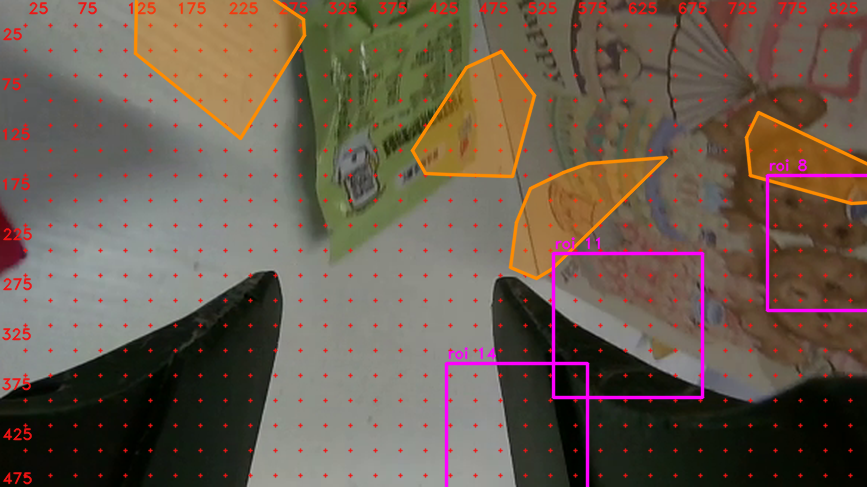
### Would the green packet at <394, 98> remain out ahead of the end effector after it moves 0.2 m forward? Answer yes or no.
No

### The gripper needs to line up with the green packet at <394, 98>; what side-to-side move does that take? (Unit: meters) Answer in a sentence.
The left-right offset of the green packet at <394, 98> with respect to the end effector is 0.001 m right.

